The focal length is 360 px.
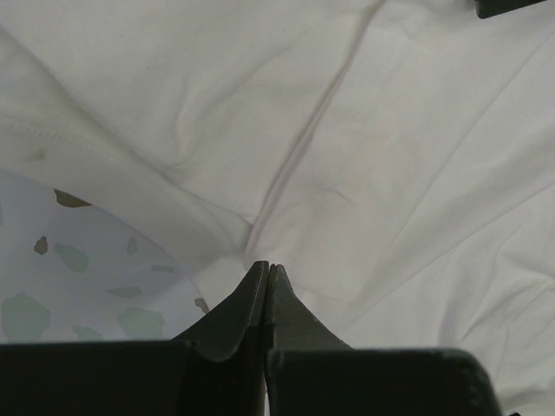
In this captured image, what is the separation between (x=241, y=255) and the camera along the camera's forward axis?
0.593ft

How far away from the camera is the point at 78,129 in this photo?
0.469 feet

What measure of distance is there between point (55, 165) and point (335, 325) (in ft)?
0.547

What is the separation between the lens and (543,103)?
0.192 m

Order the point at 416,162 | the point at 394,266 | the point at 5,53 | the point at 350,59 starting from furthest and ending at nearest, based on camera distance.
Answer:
1. the point at 394,266
2. the point at 416,162
3. the point at 350,59
4. the point at 5,53

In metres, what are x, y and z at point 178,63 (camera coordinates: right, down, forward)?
(-0.039, -0.058, 0.144)

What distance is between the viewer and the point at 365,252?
0.199 meters

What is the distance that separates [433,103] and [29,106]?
0.574 feet

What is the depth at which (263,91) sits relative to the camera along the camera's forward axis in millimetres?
154

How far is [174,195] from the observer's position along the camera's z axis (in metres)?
0.161

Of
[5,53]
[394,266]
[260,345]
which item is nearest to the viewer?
[260,345]

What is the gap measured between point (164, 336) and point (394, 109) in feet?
0.540

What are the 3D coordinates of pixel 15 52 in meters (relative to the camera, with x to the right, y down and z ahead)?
(-0.093, -0.055, 0.130)

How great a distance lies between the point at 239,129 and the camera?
0.157 m

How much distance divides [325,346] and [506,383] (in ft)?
0.980

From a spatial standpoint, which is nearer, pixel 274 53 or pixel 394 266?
pixel 274 53

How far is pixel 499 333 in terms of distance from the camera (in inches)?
9.69

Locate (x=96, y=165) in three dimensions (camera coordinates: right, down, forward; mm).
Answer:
(-74, -18, 150)

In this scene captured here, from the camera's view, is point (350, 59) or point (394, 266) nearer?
point (350, 59)

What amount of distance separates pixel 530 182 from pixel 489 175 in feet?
0.107

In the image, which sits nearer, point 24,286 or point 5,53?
point 5,53

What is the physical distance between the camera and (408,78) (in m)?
0.168

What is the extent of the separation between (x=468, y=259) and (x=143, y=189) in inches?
7.61
